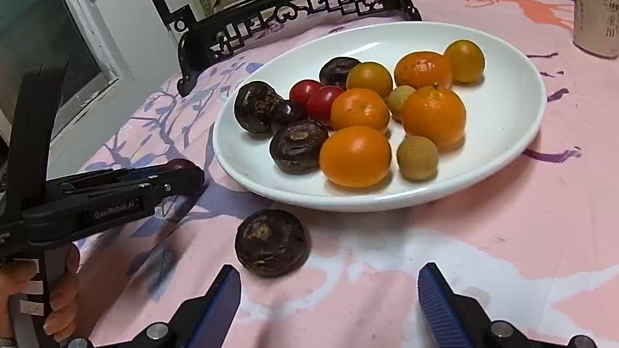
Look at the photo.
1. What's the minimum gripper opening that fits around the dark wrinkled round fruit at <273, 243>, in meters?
Roughly 0.04 meters
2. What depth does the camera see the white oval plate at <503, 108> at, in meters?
Roughly 0.19 meters
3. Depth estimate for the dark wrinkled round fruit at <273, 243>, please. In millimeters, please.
Roughly 154 millimeters
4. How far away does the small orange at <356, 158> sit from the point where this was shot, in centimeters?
Roughly 16 centimeters
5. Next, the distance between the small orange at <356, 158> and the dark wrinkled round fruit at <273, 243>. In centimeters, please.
Roughly 6 centimeters
